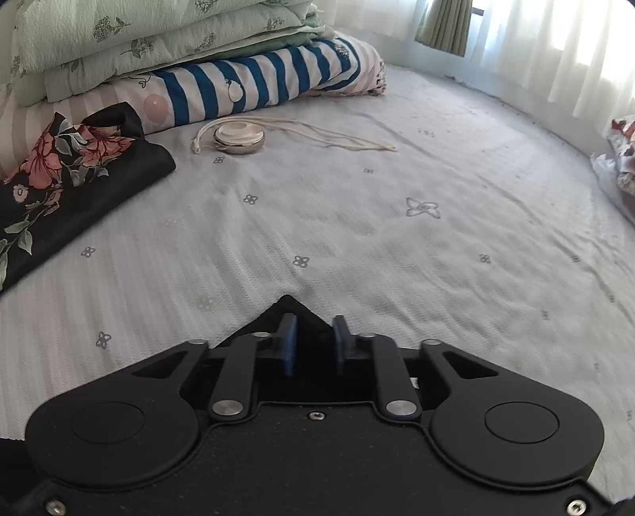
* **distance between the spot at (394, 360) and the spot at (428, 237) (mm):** 201
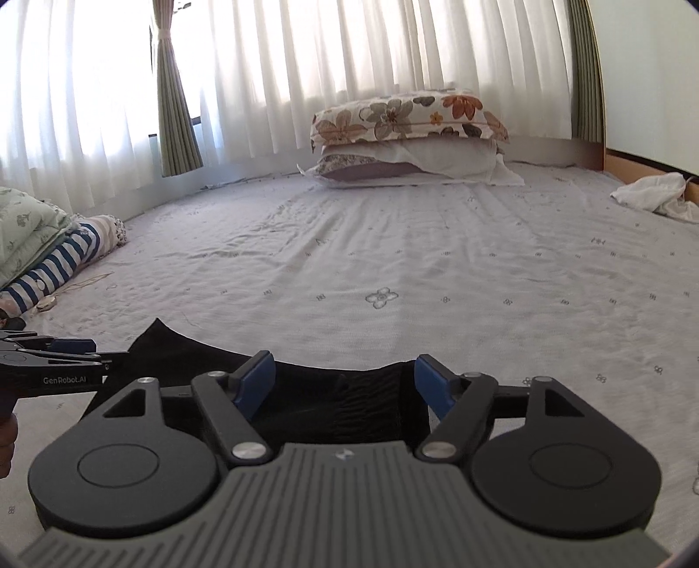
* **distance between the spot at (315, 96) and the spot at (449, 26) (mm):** 778
